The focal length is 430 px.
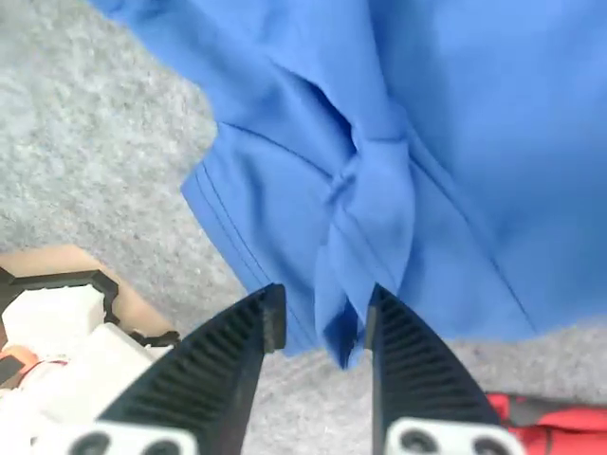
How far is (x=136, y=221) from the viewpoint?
197mm

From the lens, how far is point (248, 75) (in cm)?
14.7

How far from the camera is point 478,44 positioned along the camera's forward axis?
0.430 ft

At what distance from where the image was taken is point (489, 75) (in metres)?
0.14

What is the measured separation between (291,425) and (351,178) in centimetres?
17.1

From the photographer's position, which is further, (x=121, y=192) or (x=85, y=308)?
(x=85, y=308)

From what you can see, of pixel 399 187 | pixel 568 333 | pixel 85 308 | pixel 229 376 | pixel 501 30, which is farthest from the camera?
pixel 85 308

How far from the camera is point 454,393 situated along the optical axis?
8.7 cm

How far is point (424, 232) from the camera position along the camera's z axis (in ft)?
0.55

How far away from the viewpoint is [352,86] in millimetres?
134

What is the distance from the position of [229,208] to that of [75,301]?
0.337 feet

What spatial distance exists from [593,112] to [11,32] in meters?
0.20

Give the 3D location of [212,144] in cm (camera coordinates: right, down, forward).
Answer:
(-3.9, -3.3, 16.7)

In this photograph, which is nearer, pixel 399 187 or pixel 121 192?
pixel 399 187

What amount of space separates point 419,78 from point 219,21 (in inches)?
2.65

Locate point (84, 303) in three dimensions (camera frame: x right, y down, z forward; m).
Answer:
(-0.116, 0.038, 0.219)

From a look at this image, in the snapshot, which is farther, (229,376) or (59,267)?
(59,267)

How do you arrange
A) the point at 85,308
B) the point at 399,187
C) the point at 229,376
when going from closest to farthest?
1. the point at 229,376
2. the point at 399,187
3. the point at 85,308

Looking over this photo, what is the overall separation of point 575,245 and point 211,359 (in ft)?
0.46

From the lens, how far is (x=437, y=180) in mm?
156

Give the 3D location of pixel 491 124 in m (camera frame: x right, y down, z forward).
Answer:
(0.060, -0.035, 0.144)

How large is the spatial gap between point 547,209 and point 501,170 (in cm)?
2.3

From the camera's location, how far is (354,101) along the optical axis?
0.14 m
